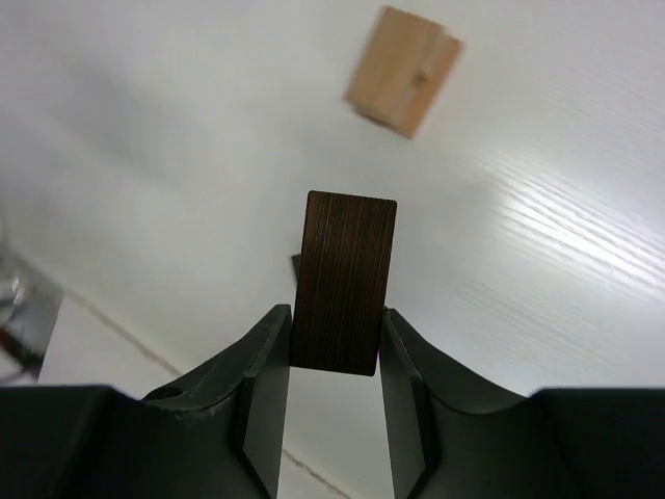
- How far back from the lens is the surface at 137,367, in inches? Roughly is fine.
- 17 in
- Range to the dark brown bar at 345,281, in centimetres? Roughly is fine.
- 13 cm
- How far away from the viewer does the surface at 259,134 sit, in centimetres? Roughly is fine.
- 36 cm
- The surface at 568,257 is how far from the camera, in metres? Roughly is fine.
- 0.29 m
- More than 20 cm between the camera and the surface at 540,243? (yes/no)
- Yes
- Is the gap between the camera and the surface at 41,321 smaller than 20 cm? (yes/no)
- No
